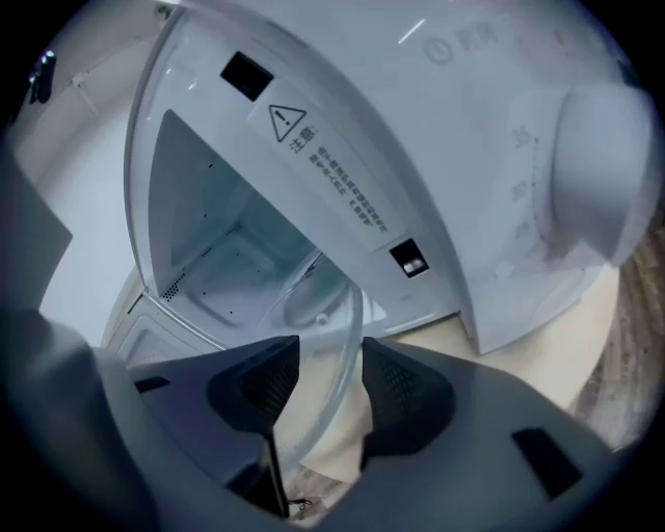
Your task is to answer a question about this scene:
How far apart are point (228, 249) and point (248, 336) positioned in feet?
0.656

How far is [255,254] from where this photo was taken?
15.08 inches

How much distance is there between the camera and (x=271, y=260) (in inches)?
16.00

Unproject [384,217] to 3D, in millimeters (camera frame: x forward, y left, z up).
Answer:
(60, -21, 17)

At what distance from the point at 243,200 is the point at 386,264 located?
1.084ft

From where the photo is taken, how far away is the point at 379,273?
3.16 inches

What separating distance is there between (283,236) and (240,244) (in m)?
0.111

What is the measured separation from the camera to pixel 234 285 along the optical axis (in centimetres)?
31.1

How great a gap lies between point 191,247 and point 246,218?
0.163 m

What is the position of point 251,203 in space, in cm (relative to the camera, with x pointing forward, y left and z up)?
(33.1, 18.9, 13.2)

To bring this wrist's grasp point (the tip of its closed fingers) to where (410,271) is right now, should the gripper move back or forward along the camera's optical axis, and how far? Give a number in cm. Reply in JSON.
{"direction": "back", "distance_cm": 3.1}

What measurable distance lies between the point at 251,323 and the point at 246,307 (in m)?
0.039

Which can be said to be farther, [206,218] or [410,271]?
[206,218]

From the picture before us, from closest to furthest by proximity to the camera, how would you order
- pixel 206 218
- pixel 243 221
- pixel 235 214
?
1. pixel 206 218
2. pixel 235 214
3. pixel 243 221

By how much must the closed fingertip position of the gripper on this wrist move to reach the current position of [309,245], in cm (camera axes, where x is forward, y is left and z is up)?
(29.9, 5.5, 9.0)

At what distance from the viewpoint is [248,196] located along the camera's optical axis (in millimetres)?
301

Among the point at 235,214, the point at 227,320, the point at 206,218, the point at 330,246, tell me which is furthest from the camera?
the point at 235,214

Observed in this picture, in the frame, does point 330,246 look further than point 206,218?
No

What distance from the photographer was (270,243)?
0.410 m

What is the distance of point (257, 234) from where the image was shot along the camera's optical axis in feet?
1.286

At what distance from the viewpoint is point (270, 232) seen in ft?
1.280

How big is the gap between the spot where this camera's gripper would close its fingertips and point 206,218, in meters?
0.272

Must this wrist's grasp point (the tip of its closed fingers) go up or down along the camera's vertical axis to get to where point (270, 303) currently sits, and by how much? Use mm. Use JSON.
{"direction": "down", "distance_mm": 49}

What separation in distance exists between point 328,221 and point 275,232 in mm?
359

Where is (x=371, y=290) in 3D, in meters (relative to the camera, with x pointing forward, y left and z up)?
(0.090, -0.023, -0.018)

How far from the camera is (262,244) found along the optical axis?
40.1 centimetres

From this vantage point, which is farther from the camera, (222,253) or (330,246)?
(222,253)
